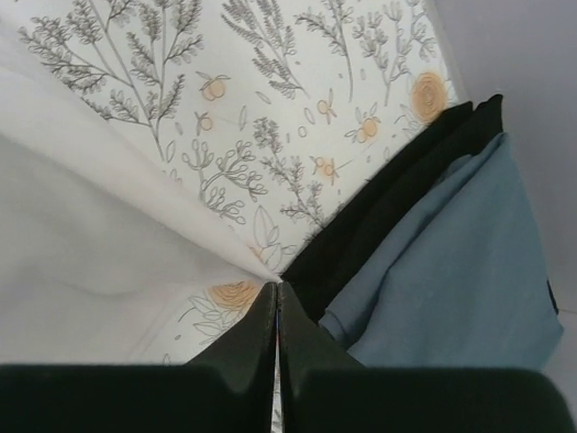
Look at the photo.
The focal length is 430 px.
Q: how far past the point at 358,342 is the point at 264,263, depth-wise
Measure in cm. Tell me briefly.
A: 3.8 cm.
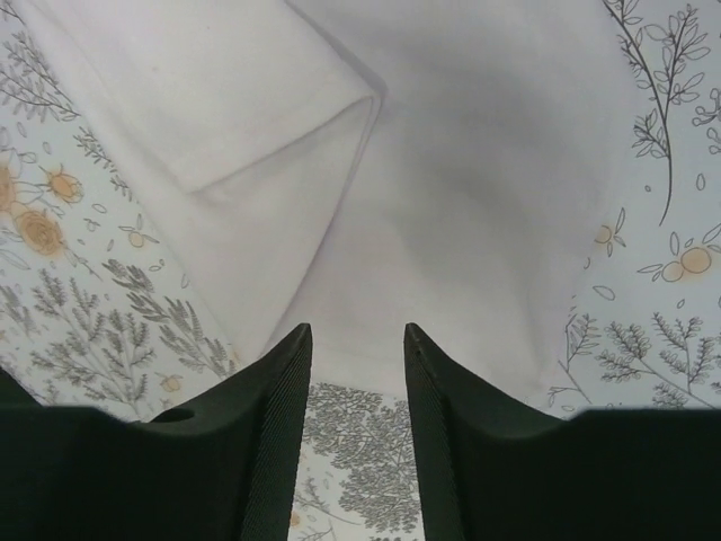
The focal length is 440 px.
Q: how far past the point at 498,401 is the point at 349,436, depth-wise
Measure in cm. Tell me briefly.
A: 19.3 cm.
